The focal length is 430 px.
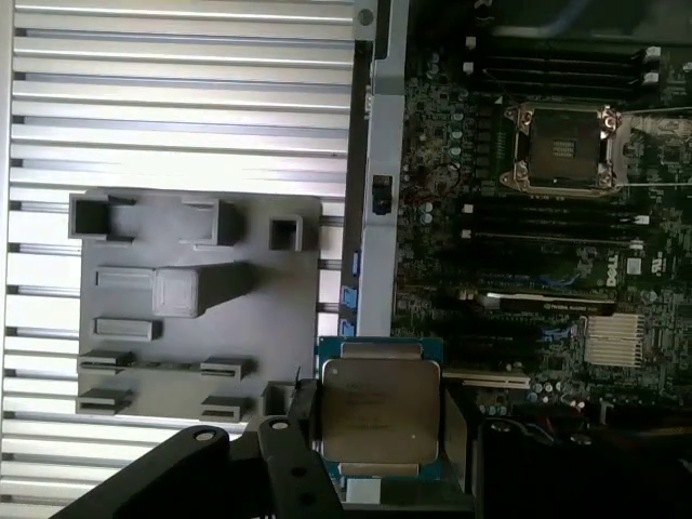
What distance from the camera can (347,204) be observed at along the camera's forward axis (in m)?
0.37

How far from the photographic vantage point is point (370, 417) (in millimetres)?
155

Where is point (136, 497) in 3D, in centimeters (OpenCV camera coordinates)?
(-3.9, 4.4, 7.9)

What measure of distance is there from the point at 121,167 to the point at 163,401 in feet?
0.72

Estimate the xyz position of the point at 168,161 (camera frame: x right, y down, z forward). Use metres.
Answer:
(-0.164, -0.095, 0.391)

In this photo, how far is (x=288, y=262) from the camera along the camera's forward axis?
1.263 ft

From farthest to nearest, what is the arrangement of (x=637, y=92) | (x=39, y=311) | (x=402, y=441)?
(x=39, y=311) > (x=637, y=92) > (x=402, y=441)

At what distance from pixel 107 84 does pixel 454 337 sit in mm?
389

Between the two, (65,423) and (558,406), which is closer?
(558,406)

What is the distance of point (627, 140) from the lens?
34.7 cm

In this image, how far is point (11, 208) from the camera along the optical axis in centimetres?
39.9

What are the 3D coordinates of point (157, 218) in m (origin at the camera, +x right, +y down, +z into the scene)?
(-0.173, -0.042, 0.387)

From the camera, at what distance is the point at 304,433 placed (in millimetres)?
123

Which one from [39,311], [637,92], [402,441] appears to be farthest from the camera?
[39,311]

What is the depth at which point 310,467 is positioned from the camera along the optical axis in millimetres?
93

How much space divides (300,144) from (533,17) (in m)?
0.22

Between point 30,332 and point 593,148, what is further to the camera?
point 30,332

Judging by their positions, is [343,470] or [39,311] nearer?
[343,470]

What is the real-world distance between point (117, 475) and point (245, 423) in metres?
0.33

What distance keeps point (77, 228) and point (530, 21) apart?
0.41 meters

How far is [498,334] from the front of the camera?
0.37m

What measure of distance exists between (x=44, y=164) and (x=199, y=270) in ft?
0.85

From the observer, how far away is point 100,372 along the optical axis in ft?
1.21
